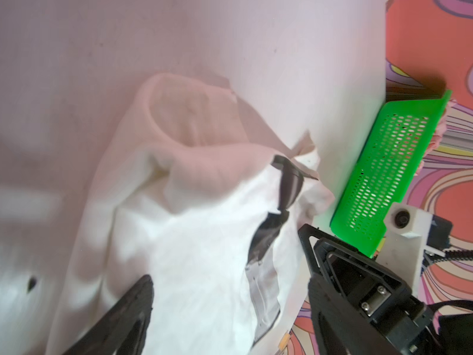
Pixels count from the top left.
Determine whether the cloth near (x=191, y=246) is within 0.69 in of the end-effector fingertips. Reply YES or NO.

NO

